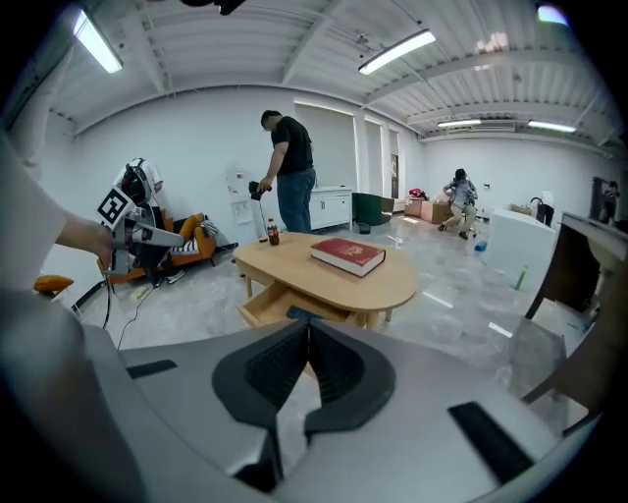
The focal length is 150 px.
1. Give the depth of the tabletop at [393, 286] relative to the camera. A rough figure will do. Spell it out.
Forty-two centimetres.
2. How far apart, point to point, are the drawer at [285, 304] and the tabletop at [393, 286]? A rough figure will do. Spell it out.
Thirty-nine centimetres.
3. Guess how far the drawer at [285, 304] is from the lens. A rough figure will do. Spell it out.
Fifty-five centimetres.
4. Which is further into the scene, the spot at pixel [233, 278] or the spot at pixel [345, 207]?
The spot at pixel [345, 207].
5. Please report the distance between the lens and the spot at pixel [305, 263]. A rough figure will do. Spell it out.
Sixty-two centimetres.
6. Which is more close to camera, the spot at pixel [283, 311] or the spot at pixel [388, 222]?
The spot at pixel [283, 311].
7. At what distance from the camera does the spot at pixel [339, 145] appear? A rough figure will do. Spell it out.
Two hundred eighty-five centimetres.
8. The spot at pixel [353, 196] is how far from the camera? A rough figure will do. Spell it out.
Two hundred seventy-six centimetres.
